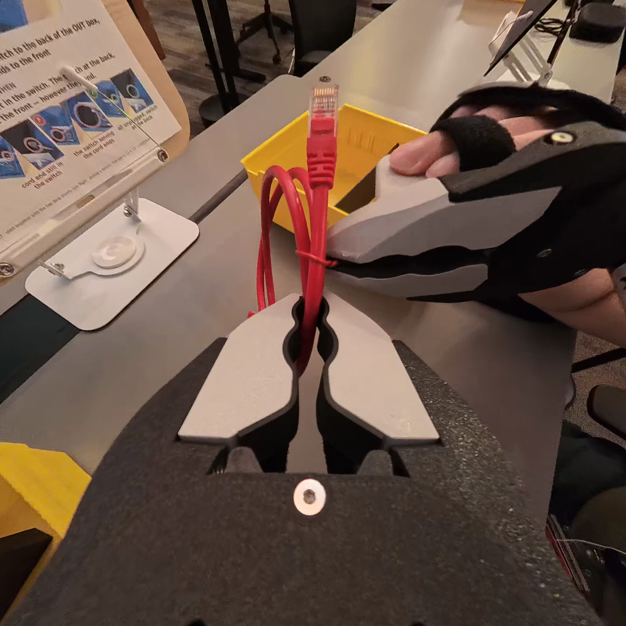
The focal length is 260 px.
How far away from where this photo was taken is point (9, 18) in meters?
0.211

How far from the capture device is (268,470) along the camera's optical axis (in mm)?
283

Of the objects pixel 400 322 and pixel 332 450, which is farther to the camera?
pixel 400 322

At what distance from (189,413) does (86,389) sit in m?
0.360

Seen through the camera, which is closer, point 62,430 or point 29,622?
point 29,622

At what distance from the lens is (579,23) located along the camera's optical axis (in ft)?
2.701

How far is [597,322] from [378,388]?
371mm

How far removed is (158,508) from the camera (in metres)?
0.047

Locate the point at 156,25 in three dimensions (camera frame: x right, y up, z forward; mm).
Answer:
(-1586, 2907, 2660)

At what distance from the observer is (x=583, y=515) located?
1.111 feet

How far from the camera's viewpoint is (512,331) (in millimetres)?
356

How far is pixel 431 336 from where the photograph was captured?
0.353m

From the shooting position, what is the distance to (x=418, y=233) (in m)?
0.105

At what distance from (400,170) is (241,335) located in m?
0.101

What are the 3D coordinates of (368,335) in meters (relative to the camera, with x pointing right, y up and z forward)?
(0.021, -0.008, 0.098)

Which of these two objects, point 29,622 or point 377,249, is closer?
point 29,622

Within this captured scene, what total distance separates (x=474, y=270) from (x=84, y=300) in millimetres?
474
